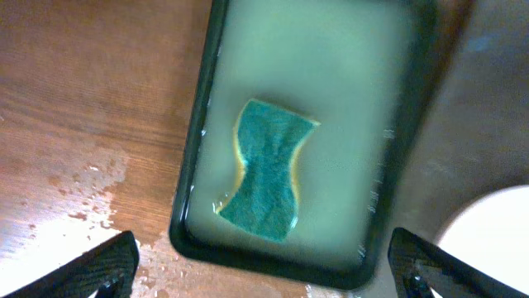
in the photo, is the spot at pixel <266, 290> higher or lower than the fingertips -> The spot at pixel <266, 290> is lower in the photo.
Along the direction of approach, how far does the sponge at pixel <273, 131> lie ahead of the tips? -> Something like 0.151 meters.
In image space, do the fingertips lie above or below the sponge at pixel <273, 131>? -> In the photo, the fingertips are below the sponge at pixel <273, 131>.
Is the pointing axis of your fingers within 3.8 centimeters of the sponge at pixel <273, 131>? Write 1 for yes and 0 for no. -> 1
